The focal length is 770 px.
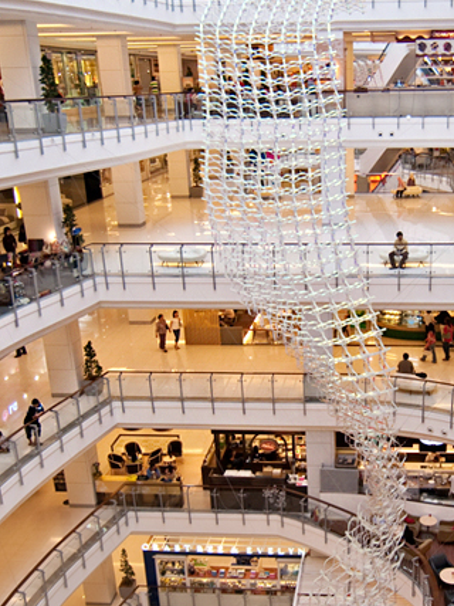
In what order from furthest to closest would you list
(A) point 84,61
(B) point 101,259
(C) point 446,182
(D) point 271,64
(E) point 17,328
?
(A) point 84,61 → (C) point 446,182 → (B) point 101,259 → (E) point 17,328 → (D) point 271,64

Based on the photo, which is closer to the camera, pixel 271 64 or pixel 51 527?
pixel 271 64

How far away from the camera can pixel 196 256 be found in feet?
52.5

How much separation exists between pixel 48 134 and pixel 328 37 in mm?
7492

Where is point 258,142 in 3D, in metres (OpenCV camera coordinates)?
(0.33, -1.62, 7.83)

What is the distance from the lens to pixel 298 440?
19202mm

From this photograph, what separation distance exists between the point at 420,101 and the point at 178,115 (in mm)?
5836

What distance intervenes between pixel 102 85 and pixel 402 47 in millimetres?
9007

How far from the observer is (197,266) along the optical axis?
16.0 meters

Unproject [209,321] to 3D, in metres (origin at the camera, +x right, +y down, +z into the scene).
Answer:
(-0.44, 0.48, 19.86)

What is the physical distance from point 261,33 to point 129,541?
585 inches

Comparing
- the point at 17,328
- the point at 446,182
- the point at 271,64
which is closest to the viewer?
the point at 271,64

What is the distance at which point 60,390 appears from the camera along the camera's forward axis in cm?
1749

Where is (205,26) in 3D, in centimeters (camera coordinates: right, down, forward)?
(-21, -279, 789)

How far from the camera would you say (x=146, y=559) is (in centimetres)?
1787

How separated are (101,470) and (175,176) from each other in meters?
10.3

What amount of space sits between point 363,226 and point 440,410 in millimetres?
5979

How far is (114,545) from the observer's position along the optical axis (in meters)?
16.9

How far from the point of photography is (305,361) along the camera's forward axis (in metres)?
9.33

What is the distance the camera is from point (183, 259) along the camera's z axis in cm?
1603

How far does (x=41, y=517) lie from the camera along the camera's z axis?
17.6 metres

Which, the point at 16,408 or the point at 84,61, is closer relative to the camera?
the point at 16,408

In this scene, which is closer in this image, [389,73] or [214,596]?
[214,596]
